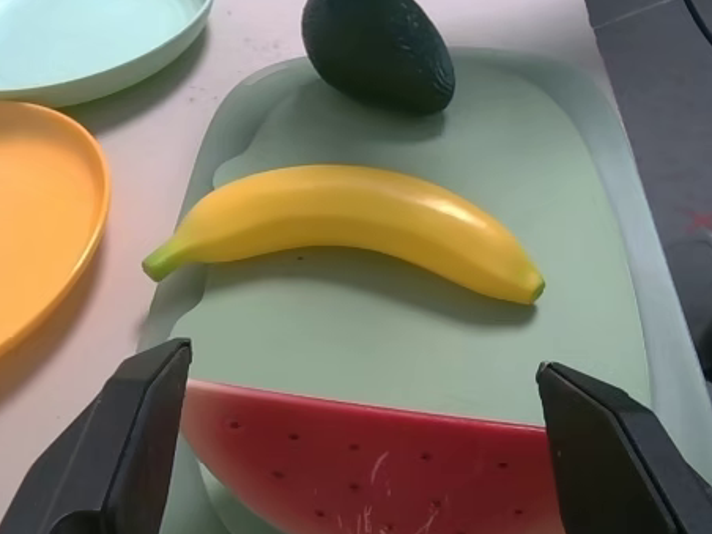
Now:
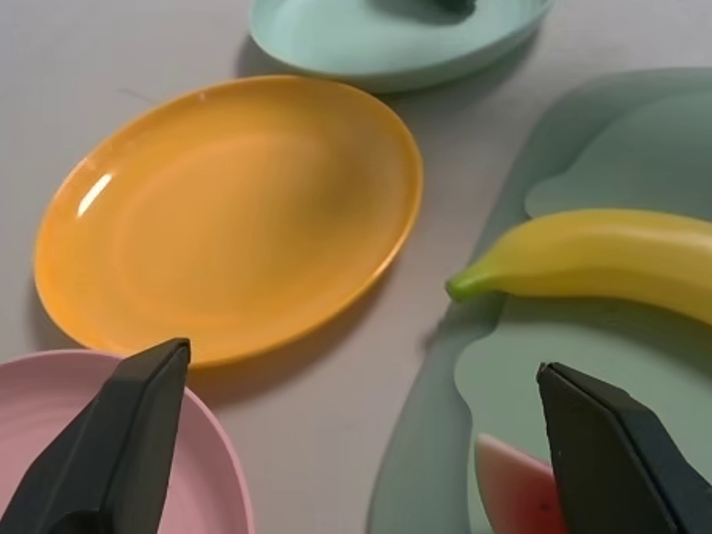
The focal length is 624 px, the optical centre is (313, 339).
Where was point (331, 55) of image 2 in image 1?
[6, 76]
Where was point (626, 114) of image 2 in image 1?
[289, 93]
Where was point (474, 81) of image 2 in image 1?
[153, 83]
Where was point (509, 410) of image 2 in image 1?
[228, 367]
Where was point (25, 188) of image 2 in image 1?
out of view
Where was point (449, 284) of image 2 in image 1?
[145, 264]
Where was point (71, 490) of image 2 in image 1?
on the gripper
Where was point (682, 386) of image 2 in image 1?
[369, 308]
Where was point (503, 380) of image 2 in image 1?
[218, 342]
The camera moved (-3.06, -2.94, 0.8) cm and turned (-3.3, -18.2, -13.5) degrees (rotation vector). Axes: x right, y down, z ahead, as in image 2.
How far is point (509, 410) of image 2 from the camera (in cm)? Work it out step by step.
Match in image 1: (228, 367)
Lens distortion: small
Without the rotation = (228, 367) rotated by (3.3, 18.2, 13.5) degrees = (426, 334)
Parallax in x = 426 - 509 = -83 px
Pixels from centre = 426 - 313 = 113 px
Depth = (focal length × move right - pixels from centre × move ahead) / parallax = (624 × (-3.06) - 113 × 0.8) / (-83) = (-1909.44 - 90.4) / (-83) = -1999.84 / (-83) = 24.1 cm
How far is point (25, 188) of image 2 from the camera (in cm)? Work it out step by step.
Match in image 1: out of view, so can't triangulate
Depth ≈ 40.6 cm
